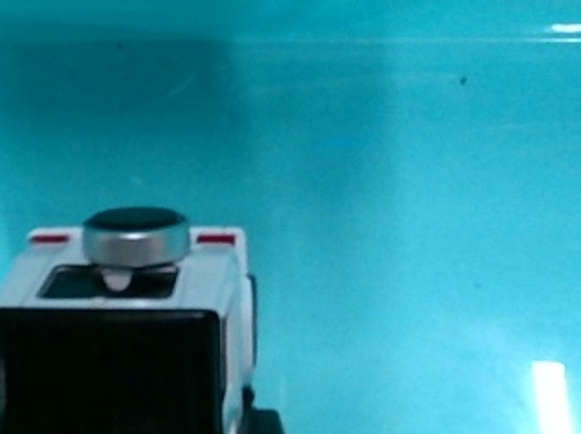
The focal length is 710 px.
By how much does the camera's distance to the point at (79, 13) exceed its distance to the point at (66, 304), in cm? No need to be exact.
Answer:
5
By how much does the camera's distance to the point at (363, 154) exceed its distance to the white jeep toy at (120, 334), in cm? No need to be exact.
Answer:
8
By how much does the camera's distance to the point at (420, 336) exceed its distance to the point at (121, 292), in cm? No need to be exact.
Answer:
8
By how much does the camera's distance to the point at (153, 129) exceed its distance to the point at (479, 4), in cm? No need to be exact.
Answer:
4
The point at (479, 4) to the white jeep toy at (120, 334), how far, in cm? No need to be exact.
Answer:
10
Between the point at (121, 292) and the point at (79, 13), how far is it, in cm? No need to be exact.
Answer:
8
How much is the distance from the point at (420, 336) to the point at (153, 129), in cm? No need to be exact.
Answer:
9
